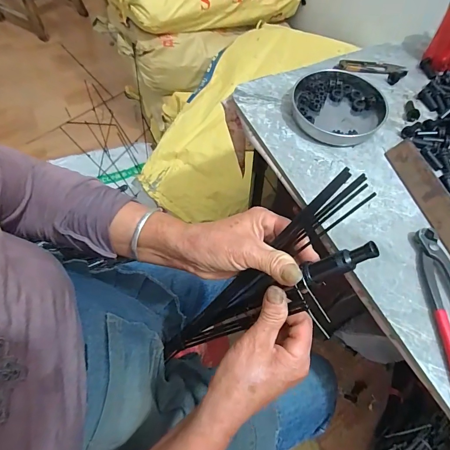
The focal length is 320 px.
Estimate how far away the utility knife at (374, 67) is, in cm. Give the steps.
Edge pixels: (336, 65), (406, 70)
Physical size across the view ≈ 12.0 cm
Size in the image = sqrt((406 - 336)^2 + (70 - 65)^2) = 70 px
Distance from the camera = focal length * physical size / size in the image = 320 * 12.0 / 70 = 54.9 cm
